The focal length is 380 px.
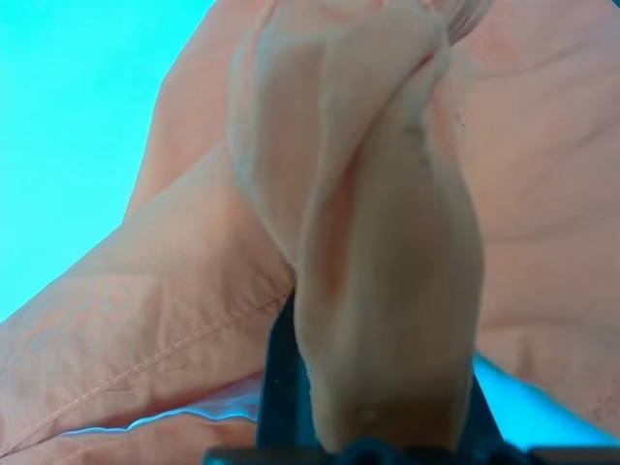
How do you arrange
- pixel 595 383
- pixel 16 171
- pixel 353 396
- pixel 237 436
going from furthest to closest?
1. pixel 16 171
2. pixel 595 383
3. pixel 237 436
4. pixel 353 396

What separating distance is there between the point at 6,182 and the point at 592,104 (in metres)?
0.297

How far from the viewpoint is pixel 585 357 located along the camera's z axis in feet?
0.454

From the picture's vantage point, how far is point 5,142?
0.215 meters

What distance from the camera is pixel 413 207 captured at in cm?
9.0

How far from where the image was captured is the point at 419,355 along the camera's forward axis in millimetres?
78

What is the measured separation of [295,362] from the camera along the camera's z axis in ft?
0.260

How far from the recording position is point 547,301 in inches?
5.78

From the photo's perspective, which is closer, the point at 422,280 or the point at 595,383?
the point at 422,280

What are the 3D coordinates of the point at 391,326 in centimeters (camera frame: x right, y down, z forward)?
(1.7, 1.9, 8.0)

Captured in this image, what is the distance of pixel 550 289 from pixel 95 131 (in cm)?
23.5

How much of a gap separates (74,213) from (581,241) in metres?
0.235

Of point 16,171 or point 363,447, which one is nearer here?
point 363,447

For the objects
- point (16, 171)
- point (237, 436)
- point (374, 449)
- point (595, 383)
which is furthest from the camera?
point (16, 171)

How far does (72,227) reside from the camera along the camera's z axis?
19.1 centimetres

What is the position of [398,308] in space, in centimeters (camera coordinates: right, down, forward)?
(1.9, 1.6, 8.1)

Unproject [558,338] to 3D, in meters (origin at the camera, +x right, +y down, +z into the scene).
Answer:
(0.093, 0.039, 0.142)

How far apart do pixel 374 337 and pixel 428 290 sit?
0.62 inches

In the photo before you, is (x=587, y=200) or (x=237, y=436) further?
(x=587, y=200)

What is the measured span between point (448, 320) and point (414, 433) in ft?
0.078

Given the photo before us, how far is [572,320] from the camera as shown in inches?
5.65

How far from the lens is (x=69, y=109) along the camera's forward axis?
216mm
